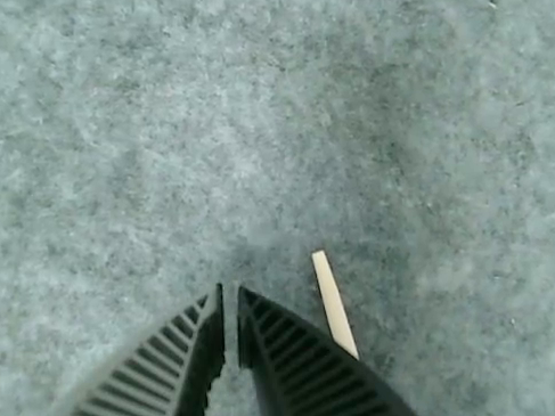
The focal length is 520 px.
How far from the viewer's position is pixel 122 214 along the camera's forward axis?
0.169m

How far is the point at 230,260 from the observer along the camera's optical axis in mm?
170

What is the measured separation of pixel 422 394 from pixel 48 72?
16.2 cm

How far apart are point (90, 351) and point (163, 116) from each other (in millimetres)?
79

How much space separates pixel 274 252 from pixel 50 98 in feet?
0.293

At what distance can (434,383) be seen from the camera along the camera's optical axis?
0.561ft

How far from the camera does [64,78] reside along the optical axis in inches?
6.73

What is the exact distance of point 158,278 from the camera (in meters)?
0.168

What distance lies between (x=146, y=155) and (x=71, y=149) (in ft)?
0.081

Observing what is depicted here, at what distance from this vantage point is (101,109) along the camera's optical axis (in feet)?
0.560

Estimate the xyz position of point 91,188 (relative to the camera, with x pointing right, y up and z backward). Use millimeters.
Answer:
(-61, 6, -169)

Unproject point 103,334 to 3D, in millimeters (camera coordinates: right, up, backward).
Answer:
(-56, -41, -166)

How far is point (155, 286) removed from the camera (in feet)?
0.551

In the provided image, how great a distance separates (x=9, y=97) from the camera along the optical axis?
0.558 ft

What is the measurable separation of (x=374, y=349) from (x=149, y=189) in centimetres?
9.1

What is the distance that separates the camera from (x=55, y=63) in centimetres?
17.1

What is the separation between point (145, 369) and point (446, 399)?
4.52 inches

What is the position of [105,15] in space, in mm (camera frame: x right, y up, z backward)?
(-57, 64, -172)
